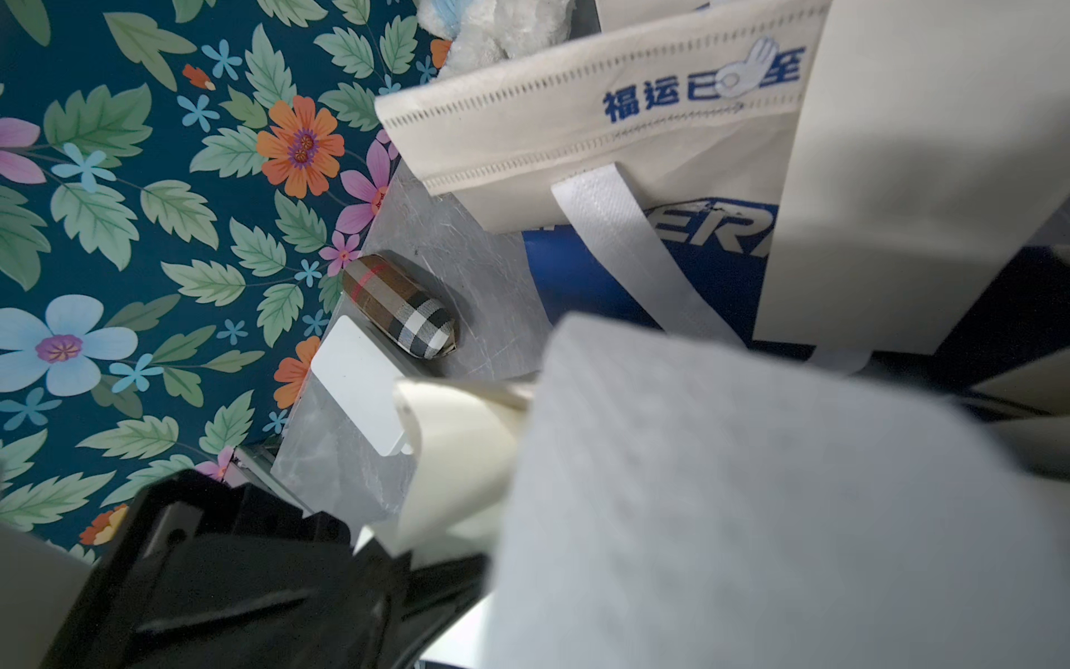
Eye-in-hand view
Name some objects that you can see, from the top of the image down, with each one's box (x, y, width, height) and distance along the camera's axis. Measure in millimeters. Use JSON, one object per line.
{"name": "plaid pouch", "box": [342, 255, 114, 105], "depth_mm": 376}
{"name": "white card", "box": [311, 316, 96, 140], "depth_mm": 373}

